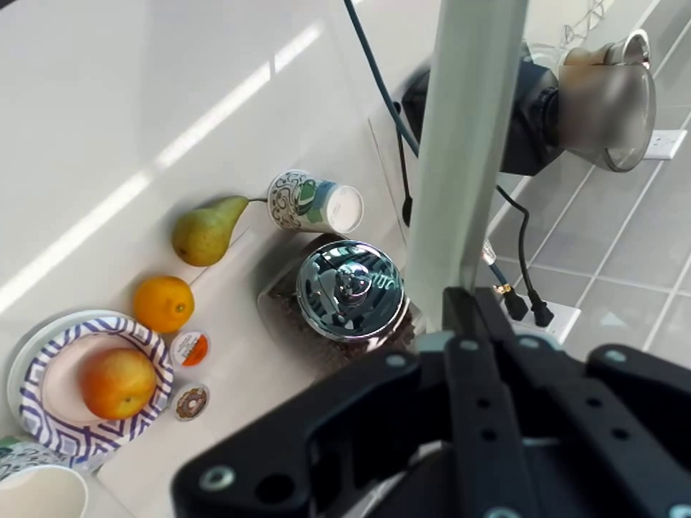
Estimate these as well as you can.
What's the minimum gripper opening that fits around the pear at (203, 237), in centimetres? 6.2 centimetres
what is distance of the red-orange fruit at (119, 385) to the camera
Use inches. 22.2 inches
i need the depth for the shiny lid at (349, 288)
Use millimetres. 623 millimetres
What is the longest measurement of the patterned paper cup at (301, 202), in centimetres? 13.4 centimetres
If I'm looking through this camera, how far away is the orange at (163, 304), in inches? 23.2 inches
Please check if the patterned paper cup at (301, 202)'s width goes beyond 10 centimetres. no
